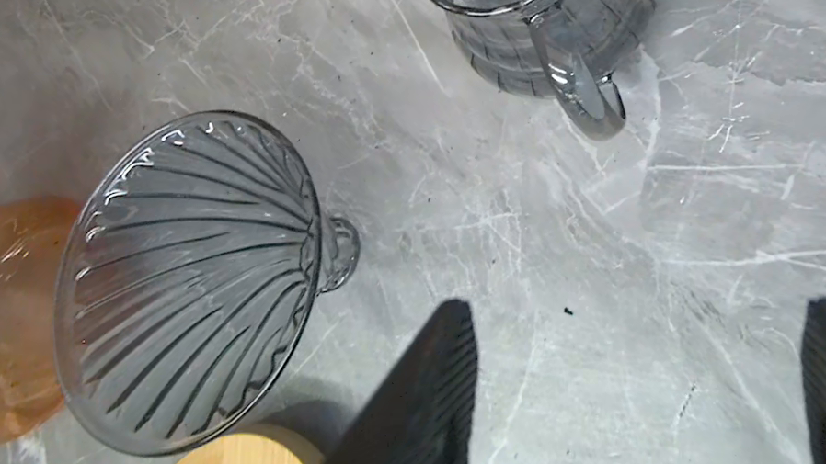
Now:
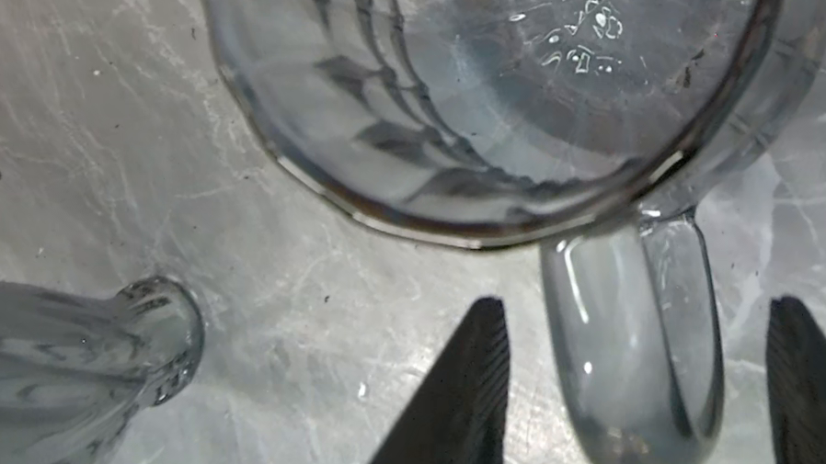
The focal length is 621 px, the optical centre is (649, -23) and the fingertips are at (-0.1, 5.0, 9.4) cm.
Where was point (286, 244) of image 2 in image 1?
[402, 177]
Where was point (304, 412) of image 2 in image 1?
[422, 268]
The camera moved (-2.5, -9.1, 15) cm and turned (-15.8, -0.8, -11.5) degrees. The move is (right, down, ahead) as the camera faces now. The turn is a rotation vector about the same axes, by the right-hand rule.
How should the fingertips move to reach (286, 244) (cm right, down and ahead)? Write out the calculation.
In image 1: (402, 177)
Lens distortion: small
With the camera's turn undone = (402, 177) rotated by (15.8, 0.8, 11.5) degrees = (404, -50)
Parallax in y = -50 - 244 = -294 px
Pixels from centre = -50 - (-23) = -27 px
Depth = (focal length * move down - pixels from centre * move ahead) / parallax = (621 * (-9.1) - (-27) * 15) / (-294) = (-5651.1 - (-405)) / (-294) = -5246.1 / (-294) = 17.8 cm
Right of the camera ≈ -10.4 cm
Down from the camera ≈ 7.2 cm
Offset = (right, down, depth) - fingertips = (-10.4, 7.2, 17.8) - (-0.1, 5.0, 9.4) = (-10.3, 2.2, 8.4) cm
Is that point where the fingertips would close? no
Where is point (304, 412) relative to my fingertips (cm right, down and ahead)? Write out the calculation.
In image 1: (422, 268)
Lens distortion: small
With the camera's turn undone = (422, 268) rotated by (15.8, 0.8, 11.5) degrees = (415, 34)
Parallax in y = 34 - 412 = -378 px
Pixels from centre = 34 - (-23) = 57 px
Depth = (focal length * move down - pixels from centre * move ahead) / parallax = (621 * (-9.1) - 57 * 15) / (-378) = (-5651.1 - 855) / (-378) = -6506.1 / (-378) = 17.2 cm
Right of the camera ≈ -9.6 cm
Down from the camera ≈ 11.3 cm
Offset = (right, down, depth) - fingertips = (-9.6, 11.3, 17.2) - (-0.1, 5.0, 9.4) = (-9.5, 6.3, 7.8) cm
Is that point where the fingertips would close? no
